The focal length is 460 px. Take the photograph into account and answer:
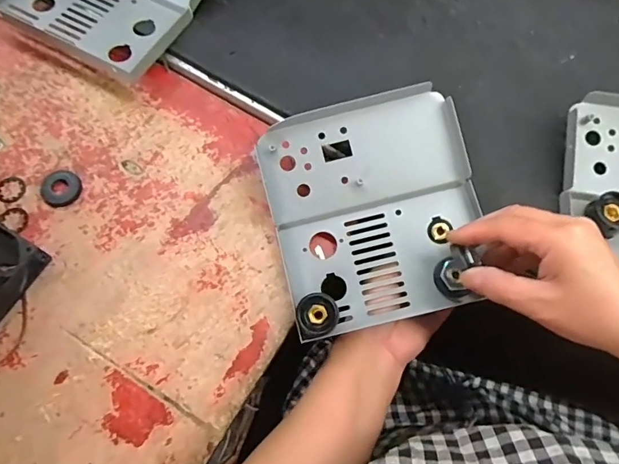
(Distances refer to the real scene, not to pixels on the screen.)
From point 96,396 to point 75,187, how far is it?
0.166 metres

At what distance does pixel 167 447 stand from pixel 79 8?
1.263 feet

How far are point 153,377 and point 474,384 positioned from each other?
364 mm

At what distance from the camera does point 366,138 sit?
1.185ft

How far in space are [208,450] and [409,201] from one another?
0.236 metres

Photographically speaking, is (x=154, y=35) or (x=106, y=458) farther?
(x=154, y=35)

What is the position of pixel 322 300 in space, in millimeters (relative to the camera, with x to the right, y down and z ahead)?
(9, 50, 332)

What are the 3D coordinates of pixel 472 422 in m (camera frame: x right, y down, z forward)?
(0.156, 0.181, 0.439)

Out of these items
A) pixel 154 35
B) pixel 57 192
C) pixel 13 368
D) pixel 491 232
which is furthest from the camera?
pixel 154 35

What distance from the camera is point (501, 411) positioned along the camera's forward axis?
469mm

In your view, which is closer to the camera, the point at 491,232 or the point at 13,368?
the point at 491,232

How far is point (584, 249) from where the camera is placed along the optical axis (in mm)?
263

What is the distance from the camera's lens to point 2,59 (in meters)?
0.417

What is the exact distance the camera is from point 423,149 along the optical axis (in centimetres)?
36.2

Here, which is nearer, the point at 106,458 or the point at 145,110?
the point at 106,458

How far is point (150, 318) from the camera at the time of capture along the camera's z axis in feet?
1.131

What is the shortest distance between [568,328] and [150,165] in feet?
1.083

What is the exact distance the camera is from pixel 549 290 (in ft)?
0.884

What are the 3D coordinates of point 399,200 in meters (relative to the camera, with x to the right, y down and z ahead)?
(0.072, -0.026, 0.362)

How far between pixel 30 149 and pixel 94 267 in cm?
12.4

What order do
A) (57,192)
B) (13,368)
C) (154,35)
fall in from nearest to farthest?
(13,368), (57,192), (154,35)

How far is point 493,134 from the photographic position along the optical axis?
0.379 m

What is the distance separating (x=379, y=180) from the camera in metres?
0.360
